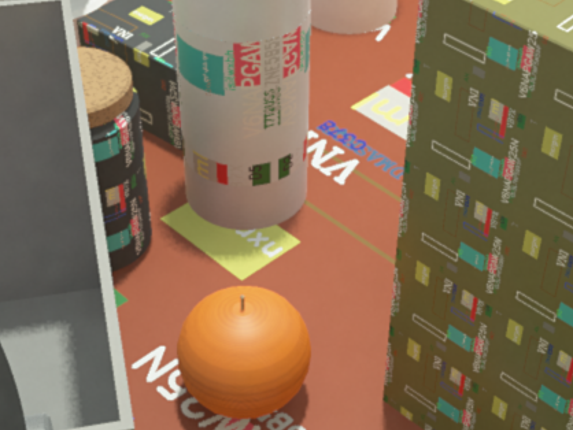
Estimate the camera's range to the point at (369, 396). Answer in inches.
28.1
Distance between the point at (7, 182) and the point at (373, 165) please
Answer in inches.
11.4
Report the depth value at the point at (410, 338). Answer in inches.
25.9
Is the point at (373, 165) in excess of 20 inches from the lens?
Yes
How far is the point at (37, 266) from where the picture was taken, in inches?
29.7
